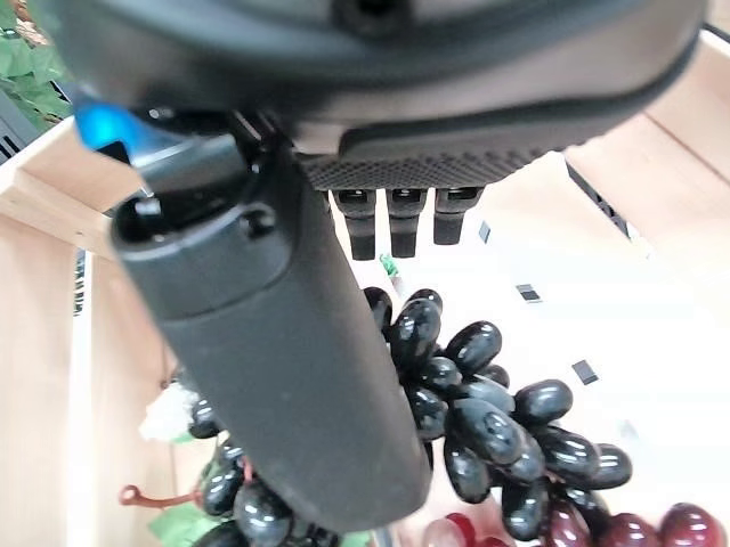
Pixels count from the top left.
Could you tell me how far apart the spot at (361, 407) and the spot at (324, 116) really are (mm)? approximately 53 millimetres
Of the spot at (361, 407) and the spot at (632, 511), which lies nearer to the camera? the spot at (361, 407)
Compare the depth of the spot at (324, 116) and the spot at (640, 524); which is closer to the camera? the spot at (324, 116)
